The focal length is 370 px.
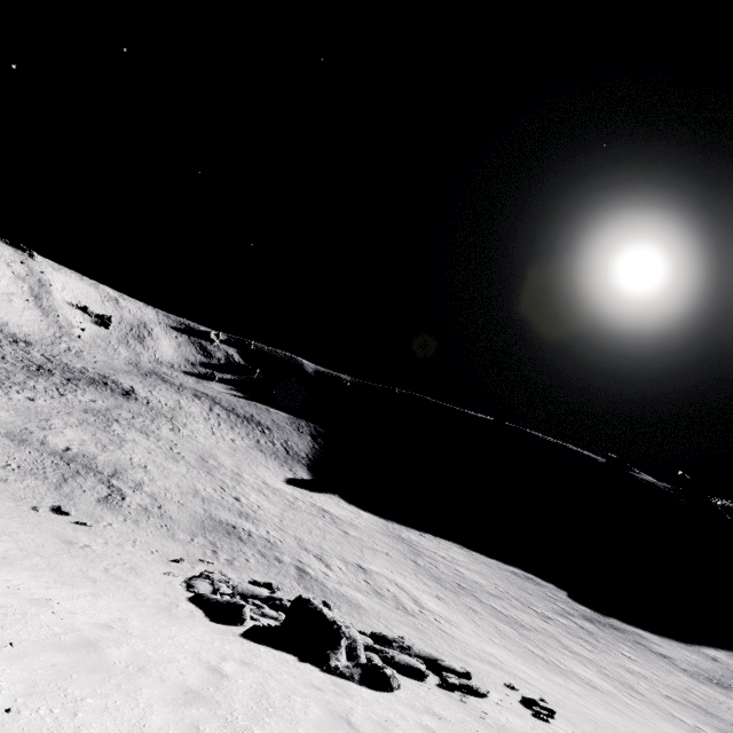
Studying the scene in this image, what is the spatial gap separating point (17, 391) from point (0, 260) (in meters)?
53.3

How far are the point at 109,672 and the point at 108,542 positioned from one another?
1227cm

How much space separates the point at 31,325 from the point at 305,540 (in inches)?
2598

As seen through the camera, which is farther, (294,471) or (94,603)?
(294,471)

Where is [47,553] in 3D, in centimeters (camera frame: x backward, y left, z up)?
(-1084, 943, -554)

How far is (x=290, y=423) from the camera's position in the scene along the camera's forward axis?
3044 inches

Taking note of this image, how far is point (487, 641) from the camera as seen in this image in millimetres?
20984

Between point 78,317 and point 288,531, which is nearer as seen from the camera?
point 288,531

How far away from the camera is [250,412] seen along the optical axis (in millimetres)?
71812

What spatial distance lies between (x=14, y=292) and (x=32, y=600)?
83.3m

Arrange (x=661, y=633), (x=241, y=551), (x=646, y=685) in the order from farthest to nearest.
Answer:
(x=661, y=633), (x=646, y=685), (x=241, y=551)

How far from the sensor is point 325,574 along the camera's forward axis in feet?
70.3

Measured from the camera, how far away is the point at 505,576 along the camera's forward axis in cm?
3862

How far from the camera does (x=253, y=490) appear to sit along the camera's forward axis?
3478 cm

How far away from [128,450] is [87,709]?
31.6 meters

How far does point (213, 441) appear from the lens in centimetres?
4881

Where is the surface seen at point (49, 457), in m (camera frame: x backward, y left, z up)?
(-23.12, 19.98, -5.75)

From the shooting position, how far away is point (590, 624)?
33.1 meters

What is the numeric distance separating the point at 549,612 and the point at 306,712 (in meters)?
35.3

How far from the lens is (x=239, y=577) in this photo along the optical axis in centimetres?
1634

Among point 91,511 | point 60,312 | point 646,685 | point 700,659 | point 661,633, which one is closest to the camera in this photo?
point 91,511

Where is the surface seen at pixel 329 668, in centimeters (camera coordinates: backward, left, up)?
(-848, 86, -698)

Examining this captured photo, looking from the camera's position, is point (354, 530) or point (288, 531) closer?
point (288, 531)
